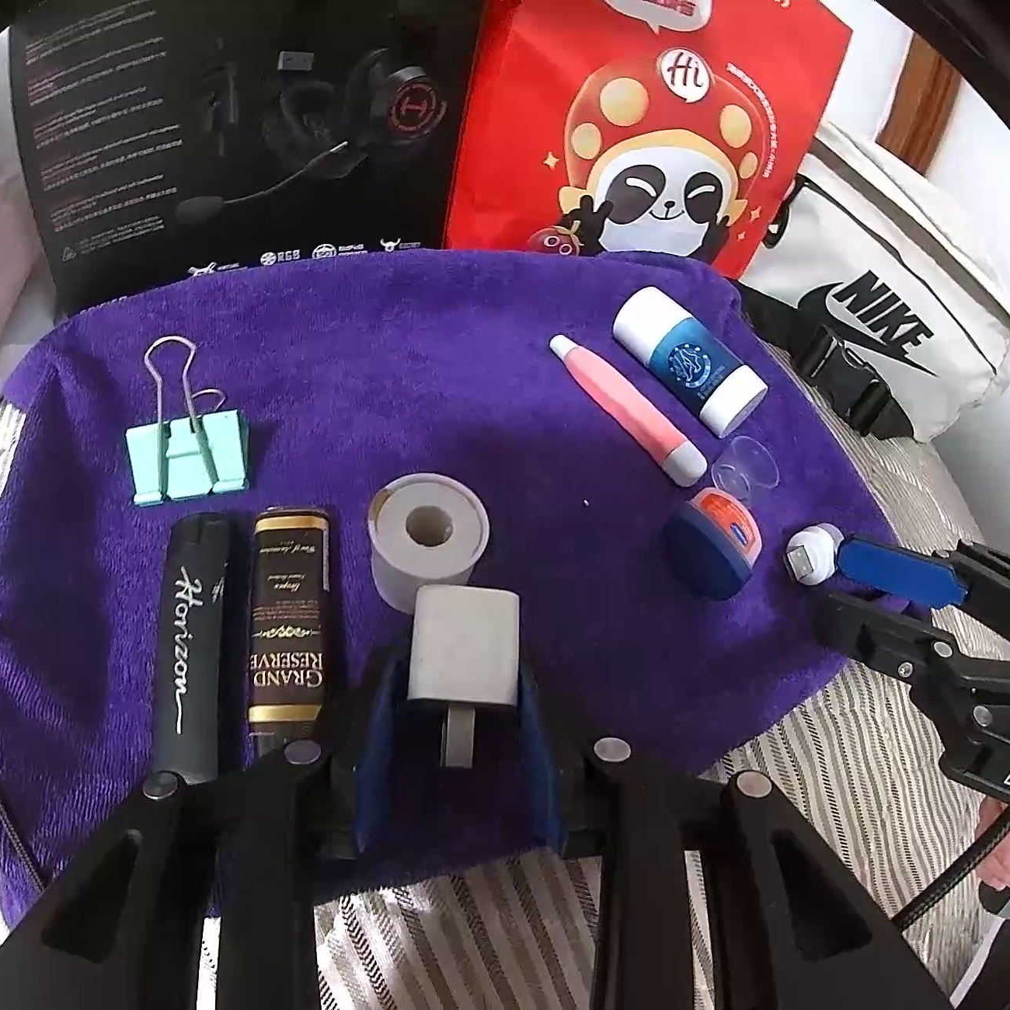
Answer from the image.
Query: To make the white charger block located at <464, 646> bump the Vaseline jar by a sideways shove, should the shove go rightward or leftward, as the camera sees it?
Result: rightward
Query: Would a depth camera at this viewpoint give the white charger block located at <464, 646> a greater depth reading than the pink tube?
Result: no
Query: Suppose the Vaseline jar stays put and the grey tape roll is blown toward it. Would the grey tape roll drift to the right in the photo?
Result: yes
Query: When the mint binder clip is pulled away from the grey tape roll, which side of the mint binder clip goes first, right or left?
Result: left
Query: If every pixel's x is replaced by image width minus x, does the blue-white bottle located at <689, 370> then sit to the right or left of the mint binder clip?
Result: left
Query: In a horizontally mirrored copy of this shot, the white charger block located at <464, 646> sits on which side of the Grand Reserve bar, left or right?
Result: left
